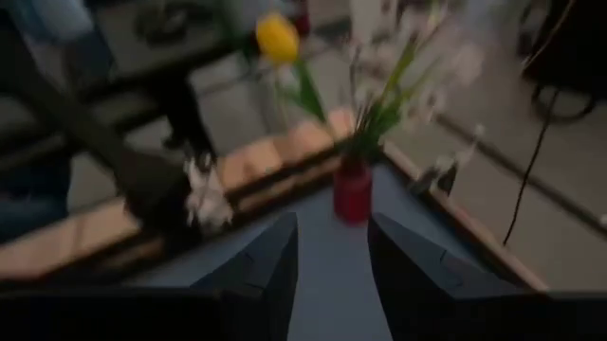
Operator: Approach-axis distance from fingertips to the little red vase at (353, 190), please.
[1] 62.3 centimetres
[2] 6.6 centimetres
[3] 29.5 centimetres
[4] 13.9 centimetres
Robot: 3
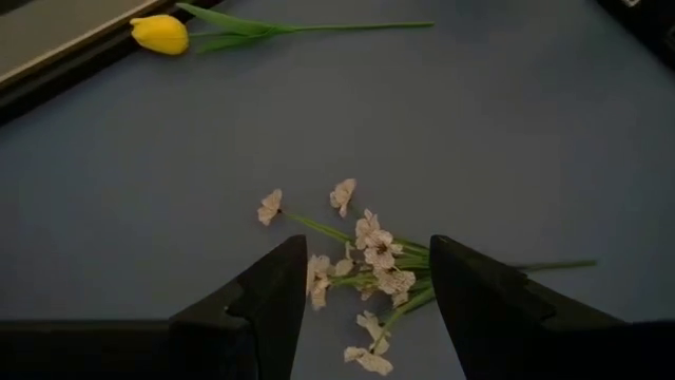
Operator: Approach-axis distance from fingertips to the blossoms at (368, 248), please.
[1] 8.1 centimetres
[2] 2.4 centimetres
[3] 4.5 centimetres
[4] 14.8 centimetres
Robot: 4
